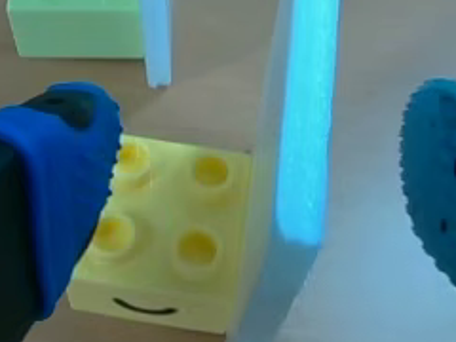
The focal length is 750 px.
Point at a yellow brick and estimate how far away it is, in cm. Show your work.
Position in the image: (164, 257)
Endpoints: (147, 322), (176, 144)
Size in pixels = sqrt((176 - 147)**2 + (322 - 144)**2) = 180 px
Actual size ~ 3.5 cm
Depth = focal length * actual size / size in pixels = 750 * 3.5 / 180 = 14.6 cm
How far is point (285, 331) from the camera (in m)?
0.152
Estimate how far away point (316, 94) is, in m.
0.081
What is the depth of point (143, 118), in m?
0.177
